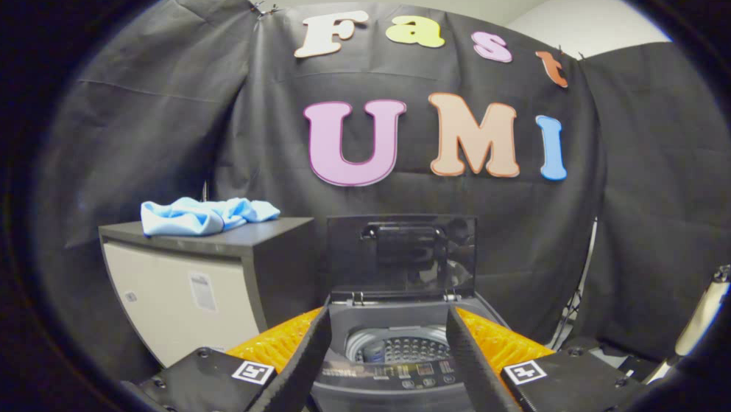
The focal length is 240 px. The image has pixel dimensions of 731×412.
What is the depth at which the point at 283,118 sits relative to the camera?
70.7 cm

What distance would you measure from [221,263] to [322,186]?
1.725ft

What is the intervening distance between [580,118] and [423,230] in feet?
3.319

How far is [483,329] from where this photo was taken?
0.325 feet

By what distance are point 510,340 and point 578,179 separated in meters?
1.044

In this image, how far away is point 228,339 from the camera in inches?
9.24

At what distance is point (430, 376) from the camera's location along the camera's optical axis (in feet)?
0.862

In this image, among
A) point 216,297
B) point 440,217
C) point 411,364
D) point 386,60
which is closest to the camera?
point 216,297

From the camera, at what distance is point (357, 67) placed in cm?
67.1

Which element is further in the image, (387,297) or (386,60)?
(386,60)

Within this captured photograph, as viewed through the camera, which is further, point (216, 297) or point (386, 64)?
point (386, 64)

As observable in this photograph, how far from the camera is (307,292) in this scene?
1.440ft

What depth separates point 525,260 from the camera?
0.734 meters

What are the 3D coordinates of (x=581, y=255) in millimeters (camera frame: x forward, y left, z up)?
(753, -980, -249)

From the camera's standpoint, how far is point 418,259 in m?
0.526

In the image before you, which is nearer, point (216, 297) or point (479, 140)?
point (216, 297)

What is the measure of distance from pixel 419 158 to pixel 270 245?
547 mm

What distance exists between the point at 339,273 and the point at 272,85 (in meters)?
0.727

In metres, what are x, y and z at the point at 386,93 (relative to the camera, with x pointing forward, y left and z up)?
(0.674, -0.052, 0.400)

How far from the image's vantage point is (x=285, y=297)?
0.307m

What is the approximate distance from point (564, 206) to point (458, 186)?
0.496 m

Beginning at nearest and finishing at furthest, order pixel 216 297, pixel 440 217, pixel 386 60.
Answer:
pixel 216 297, pixel 440 217, pixel 386 60

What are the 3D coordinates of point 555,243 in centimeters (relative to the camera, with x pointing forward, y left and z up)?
(72.5, -74.3, -16.3)
